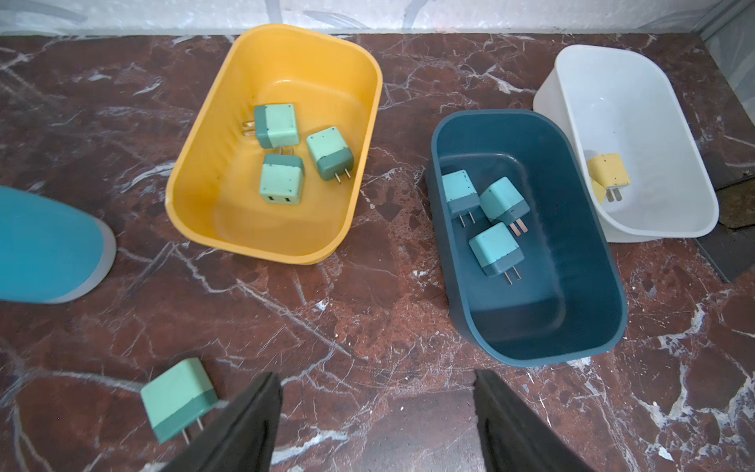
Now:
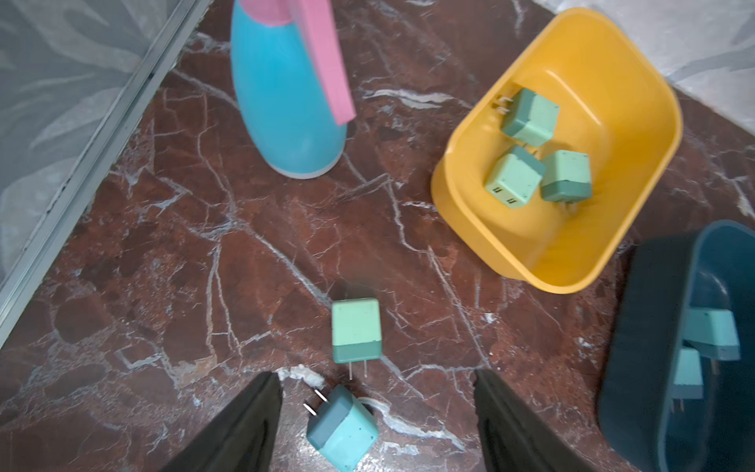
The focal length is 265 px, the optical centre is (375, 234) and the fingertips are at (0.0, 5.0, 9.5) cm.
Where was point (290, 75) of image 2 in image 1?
out of view
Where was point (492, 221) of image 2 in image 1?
[293, 221]
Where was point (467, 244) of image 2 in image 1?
[265, 259]
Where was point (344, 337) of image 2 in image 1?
[160, 414]
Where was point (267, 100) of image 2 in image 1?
out of view
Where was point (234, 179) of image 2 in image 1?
[11, 335]
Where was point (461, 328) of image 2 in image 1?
[298, 331]
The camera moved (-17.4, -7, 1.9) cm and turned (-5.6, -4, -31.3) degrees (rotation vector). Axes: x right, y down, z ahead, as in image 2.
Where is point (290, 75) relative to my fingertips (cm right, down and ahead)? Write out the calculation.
In image 1: out of view, so can't triangulate
Depth by eye ~ 14.5 cm
Right of the camera ~ -4.7 cm
Down from the camera ~ -8.1 cm
Offset = (right, down, depth) - fingertips = (-4.7, -8.1, 14.5) - (0.0, 5.0, 9.5) = (-4.7, -13.1, 5.0) cm
If I closed now, would that point be between the fingertips? no
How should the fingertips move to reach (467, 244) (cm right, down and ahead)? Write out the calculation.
In image 1: (265, 259)
Lens distortion: small
Corrected for the turn = (265, 259) rotated by (5.6, 4, 31.3) degrees = (294, 179)
Parallax in x = 294 - 467 = -173 px
Pixels from centre = 294 - 375 = -81 px
Depth = (focal length * move right - pixels from centre * move ahead) / parallax = (265 * (-17.4) - (-81) * 1.9) / (-173) = (-4611 - (-153.9)) / (-173) = -4457.1 / (-173) = 25.8 cm
Right of the camera = (x - centre x) * depth / focal length = (467 - 375) * 25.8 / 265 = 9.0 cm
Down from the camera = (y - centre y) * depth / focal length = (244 - 234) * 25.8 / 265 = 1.0 cm
Offset = (right, down, depth) - fingertips = (9.0, 1.0, 25.8) - (0.0, 5.0, 9.5) = (9.0, -4.0, 16.3) cm
If I closed now, would that point be between the fingertips? no
